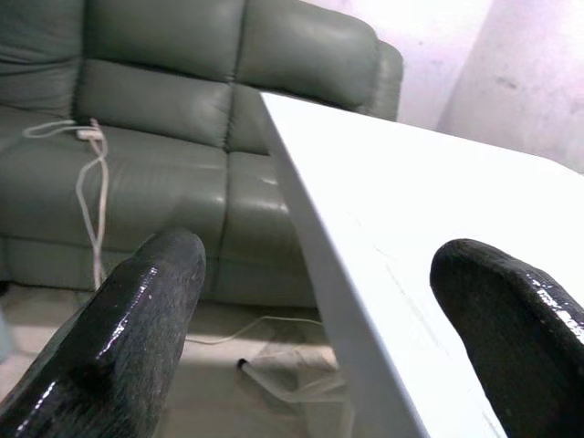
Q: Is the spot at pixel column 150, row 207 in excess of 24 inches from the lens?
A: Yes.
Q: What depth would a depth sensor at the camera report for the spot at pixel column 303, row 365, in inches? Number only.
A: 39.3
Q: checking depth order, the spot at pixel column 330, row 164 or the spot at pixel column 27, row 340 nearer the camera?
A: spot at pixel column 330, row 164
